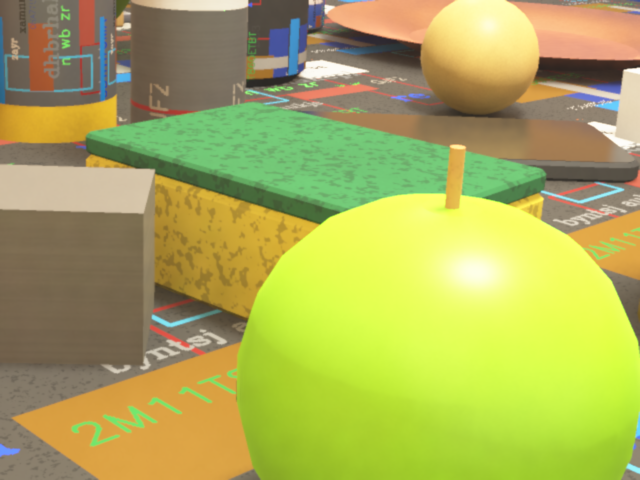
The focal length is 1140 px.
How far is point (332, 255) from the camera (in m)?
0.18
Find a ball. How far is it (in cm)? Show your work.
Pixel: (479, 55)
Edges: (421, 57), (538, 57)
Apparent size = 538 − 421 = 117 px
Actual size ≈ 5.5 cm
Depth = focal length × actual size ÷ apparent size = 1140 × 5.5 ÷ 117 = 53.6 cm
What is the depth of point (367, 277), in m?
0.17
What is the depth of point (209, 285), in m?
0.30
